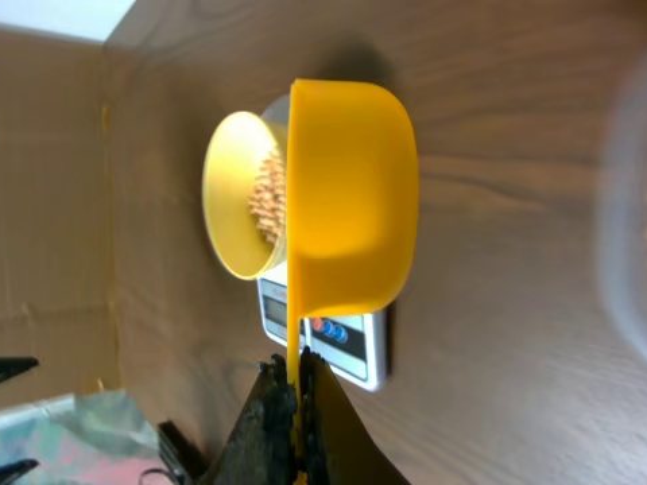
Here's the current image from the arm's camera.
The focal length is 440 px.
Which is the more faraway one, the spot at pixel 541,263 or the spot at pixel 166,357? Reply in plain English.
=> The spot at pixel 166,357 sits farther back.
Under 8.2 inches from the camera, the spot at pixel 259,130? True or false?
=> False
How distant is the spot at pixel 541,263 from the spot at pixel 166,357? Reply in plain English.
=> Close to 25.4 inches.
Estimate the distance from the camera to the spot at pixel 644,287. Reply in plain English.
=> Somewhere near 5.8 inches.
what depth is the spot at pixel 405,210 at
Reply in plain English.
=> 4.1 inches or so.
